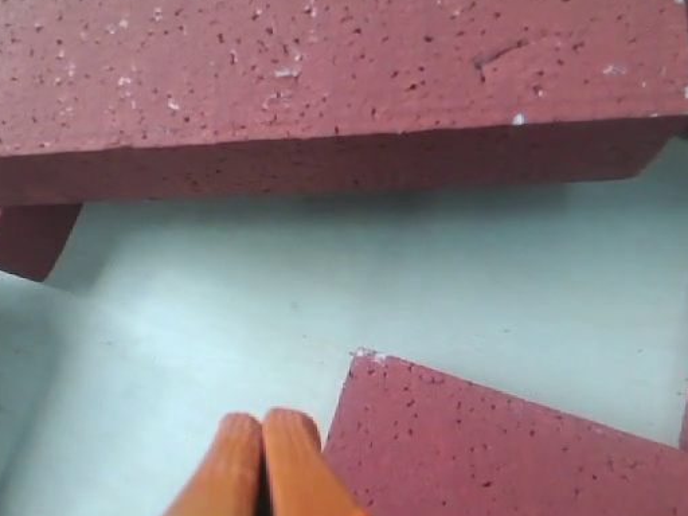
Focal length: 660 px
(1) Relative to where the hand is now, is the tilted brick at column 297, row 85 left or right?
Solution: Easy: right.
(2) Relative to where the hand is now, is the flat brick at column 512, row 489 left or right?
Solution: Easy: right.
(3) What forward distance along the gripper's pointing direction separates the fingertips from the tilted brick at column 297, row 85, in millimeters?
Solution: About 98 millimeters.
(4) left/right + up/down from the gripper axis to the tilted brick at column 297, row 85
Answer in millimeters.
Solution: The gripper should go 10 millimeters to the right and 59 millimeters up.
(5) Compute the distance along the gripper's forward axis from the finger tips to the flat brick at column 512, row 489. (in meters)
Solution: 0.07 meters more.
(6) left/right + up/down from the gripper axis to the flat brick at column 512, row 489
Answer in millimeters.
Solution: The sideways and vertical offset from the gripper's axis to the flat brick at column 512, row 489 is 76 millimeters to the right and 58 millimeters down.
